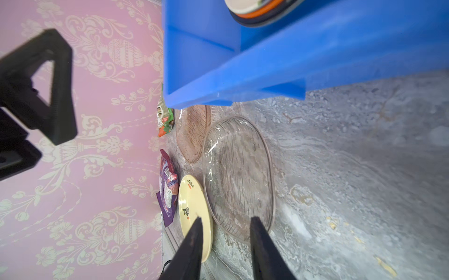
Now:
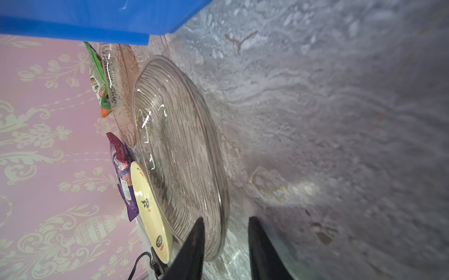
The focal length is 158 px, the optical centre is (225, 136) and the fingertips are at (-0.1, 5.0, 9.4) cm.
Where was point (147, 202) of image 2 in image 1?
[187, 210]
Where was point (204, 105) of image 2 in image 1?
[264, 144]
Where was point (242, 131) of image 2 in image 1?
[287, 163]
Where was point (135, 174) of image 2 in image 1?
[184, 185]
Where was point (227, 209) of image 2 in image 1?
[270, 212]
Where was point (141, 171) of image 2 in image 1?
[192, 182]
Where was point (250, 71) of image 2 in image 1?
[295, 133]
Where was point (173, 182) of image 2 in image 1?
[223, 193]
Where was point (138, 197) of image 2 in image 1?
[181, 204]
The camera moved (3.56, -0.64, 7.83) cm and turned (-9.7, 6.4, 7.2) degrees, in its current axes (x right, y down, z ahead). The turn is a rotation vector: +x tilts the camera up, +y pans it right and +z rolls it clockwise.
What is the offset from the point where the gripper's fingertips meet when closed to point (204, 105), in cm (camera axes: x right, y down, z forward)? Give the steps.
Same point in image 1: (264, 144)
Lens distortion: small
Corrected for the turn = (264, 144) rotated by (9.7, -6.4, -7.2) degrees = (245, 114)
Parallax in x = 245 - 204 = 41 px
Pixels from centre = 245 - 225 = 20 px
Depth = (focal length * move right - pixels from centre * move ahead) / parallax = (158 * 3.56 - 20 * 7.83) / 41 = (562.48 - 156.6) / 41 = 405.88 / 41 = 9.9 cm
Right of the camera = (x - centre x) * depth / focal length = (204 - 225) * 9.9 / 158 = -1.3 cm
Down from the camera = (y - centre y) * depth / focal length = (105 - 136) * 9.9 / 158 = -1.9 cm
Offset = (right, down, depth) - fingertips = (-1.3, -1.9, 9.9) - (-0.1, 5.0, 9.4) = (-1.2, -6.9, 0.5) cm
Would closing now pinch that exact spot? no
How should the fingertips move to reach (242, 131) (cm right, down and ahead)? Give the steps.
Same point in image 1: (287, 163)
Lens distortion: small
Corrected for the turn = (287, 163) rotated by (9.7, -6.4, -7.2) degrees = (268, 129)
Parallax in x = 268 - 242 = 26 px
Pixels from centre = 268 - 225 = 43 px
Depth = (focal length * move right - pixels from centre * move ahead) / parallax = (158 * 3.56 - 43 * 7.83) / 26 = (562.48 - 336.69) / 26 = 225.79 / 26 = 8.7 cm
Right of the camera = (x - centre x) * depth / focal length = (242 - 225) * 8.7 / 158 = 0.9 cm
Down from the camera = (y - centre y) * depth / focal length = (131 - 136) * 8.7 / 158 = -0.3 cm
Offset = (right, down, depth) - fingertips = (0.9, -0.3, 8.7) - (-0.1, 5.0, 9.4) = (1.0, -5.3, -0.7) cm
Would closing now pinch that exact spot? no
